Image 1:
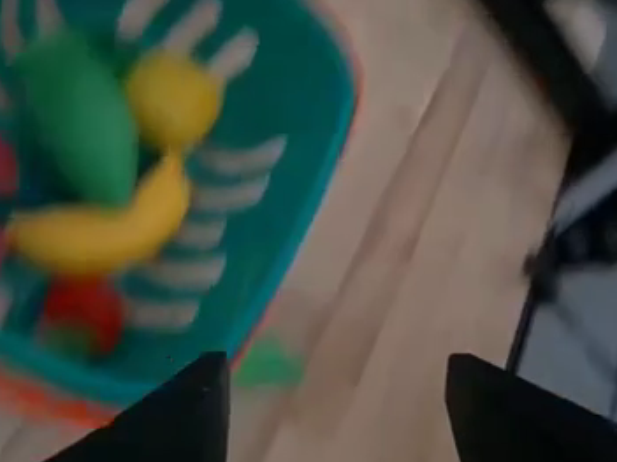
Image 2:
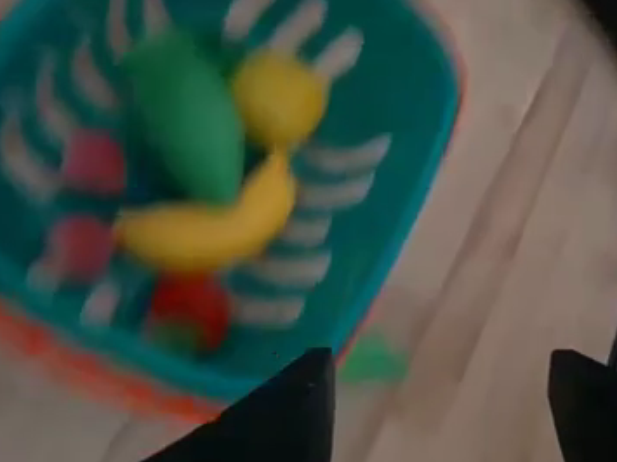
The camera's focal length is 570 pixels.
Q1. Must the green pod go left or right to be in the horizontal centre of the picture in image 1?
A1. right

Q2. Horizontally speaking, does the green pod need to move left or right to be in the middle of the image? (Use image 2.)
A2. right

